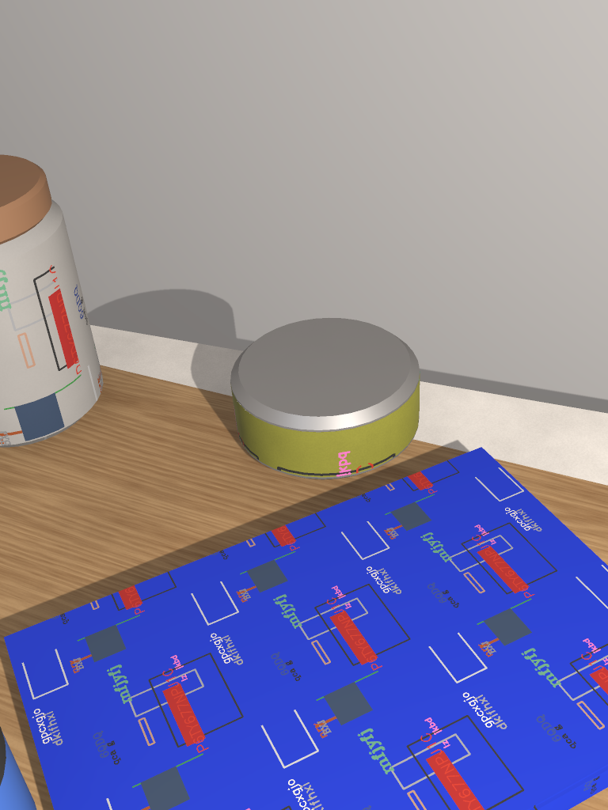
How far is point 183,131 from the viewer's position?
73.4cm

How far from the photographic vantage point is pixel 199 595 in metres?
0.33

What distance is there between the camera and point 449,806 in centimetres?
26.4

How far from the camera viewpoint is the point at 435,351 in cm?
76.9

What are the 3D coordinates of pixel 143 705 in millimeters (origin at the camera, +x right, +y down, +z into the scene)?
(-52, 98, 298)

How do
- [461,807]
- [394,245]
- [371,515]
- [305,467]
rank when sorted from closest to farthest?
[461,807]
[371,515]
[305,467]
[394,245]

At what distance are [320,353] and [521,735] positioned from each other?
7.56 inches

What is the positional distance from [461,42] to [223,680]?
0.47 metres

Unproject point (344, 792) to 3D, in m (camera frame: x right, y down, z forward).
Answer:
(0.012, 0.115, 0.270)

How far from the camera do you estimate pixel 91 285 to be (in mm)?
872

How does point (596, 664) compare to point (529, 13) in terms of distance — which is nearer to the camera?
point (596, 664)

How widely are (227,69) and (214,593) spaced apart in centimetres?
47.9

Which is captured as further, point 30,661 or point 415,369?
point 415,369

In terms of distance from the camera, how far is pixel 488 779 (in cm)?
27.0

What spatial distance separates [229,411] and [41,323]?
0.10 metres

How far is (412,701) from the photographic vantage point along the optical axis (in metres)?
0.29

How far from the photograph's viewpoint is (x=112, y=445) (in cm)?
42.7
